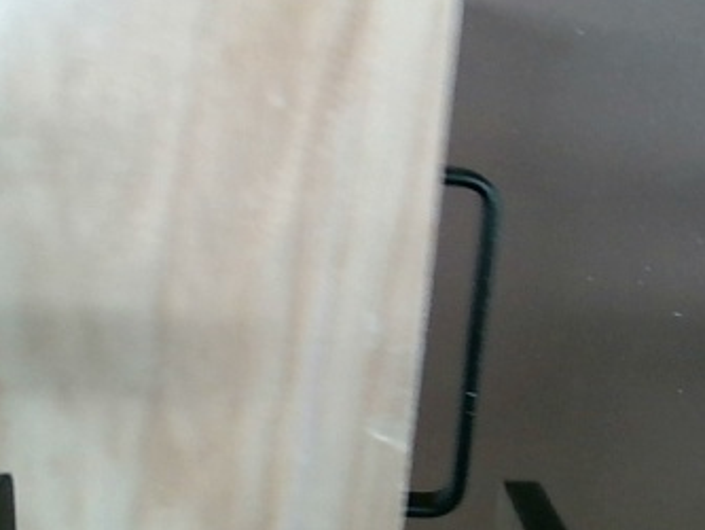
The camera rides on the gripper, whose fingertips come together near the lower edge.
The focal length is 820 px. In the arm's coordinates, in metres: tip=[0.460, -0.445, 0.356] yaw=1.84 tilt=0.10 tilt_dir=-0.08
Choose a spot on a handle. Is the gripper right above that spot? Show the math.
Handle: pixel (475, 336)
Where the gripper would land: (296, 308)
Offset right in the picture ≈ 0.103 m
Offset up in the picture ≈ -0.082 m
Picture right, in the arm's axes = (cos(yaw), sin(yaw)) = (cos(1.84), sin(1.84)) = (-0.266, 0.964)
Picture up, in the arm's axes = (-sin(yaw), cos(yaw)) = (-0.964, -0.266)
Move = offset right * picture right + offset up * picture up = 0.103 * (-0.266, 0.964) + (-0.082) * (-0.964, -0.266) = (0.052, 0.121) m
Target = tip + move = (0.460, -0.445) + (0.052, 0.121) = (0.512, -0.324) m
Length of the move = sqrt(0.052^2 + 0.121^2) = 0.132 m
Lined up (within 0.02 m)? 0.132 >= 0.02, so no
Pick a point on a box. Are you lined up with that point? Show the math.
Box: pixel (92, 314)
Where the gripper would land: (296, 308)
Offset right in the picture ≈ -0.079 m
Offset up in the picture ≈ -0.002 m
Picture right, in the arm's axes = (cos(yaw), sin(yaw)) = (cos(1.84), sin(1.84)) = (-0.266, 0.964)
Picture up, in the arm's axes = (-sin(yaw), cos(yaw)) = (-0.964, -0.266)
Move = offset right * picture right + offset up * picture up = -0.079 * (-0.266, 0.964) + (-0.002) * (-0.964, -0.266) = (0.023, -0.076) m
Target = tip + move = (0.460, -0.445) + (0.023, -0.076) = (0.483, -0.521) m
Length of the move = sqrt(0.023^2 + (-0.076)^2) = 0.079 m
Lined up (within 0.02 m)? 0.079 >= 0.02, so no
